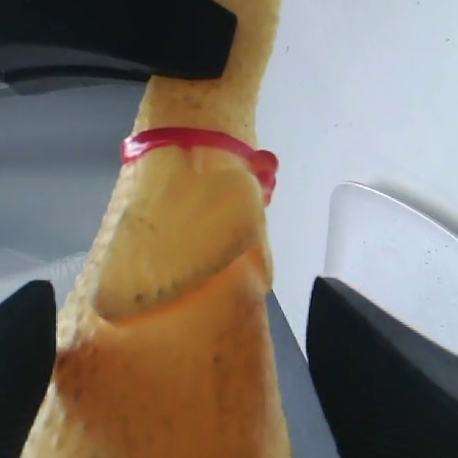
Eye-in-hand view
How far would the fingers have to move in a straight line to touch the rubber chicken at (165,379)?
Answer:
1.9 cm
